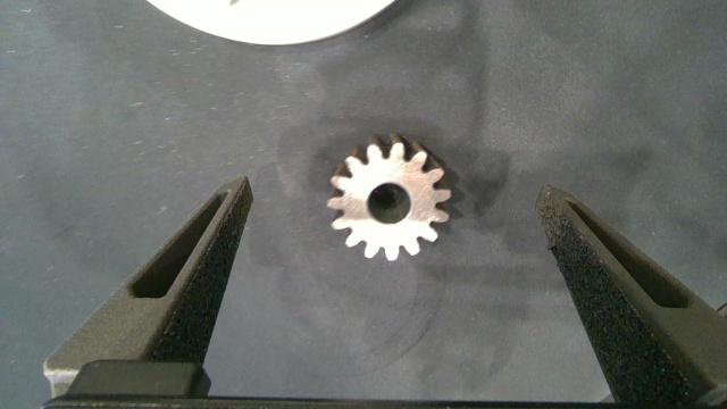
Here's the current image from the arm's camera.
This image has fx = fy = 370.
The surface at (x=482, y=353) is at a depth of one hundred seventy-seven millimetres.
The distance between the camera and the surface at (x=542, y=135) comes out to one hundred forty-four millimetres.
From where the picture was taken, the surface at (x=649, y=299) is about seventy-eight millimetres away.
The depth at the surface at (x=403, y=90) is one hundred thirty-nine millimetres.
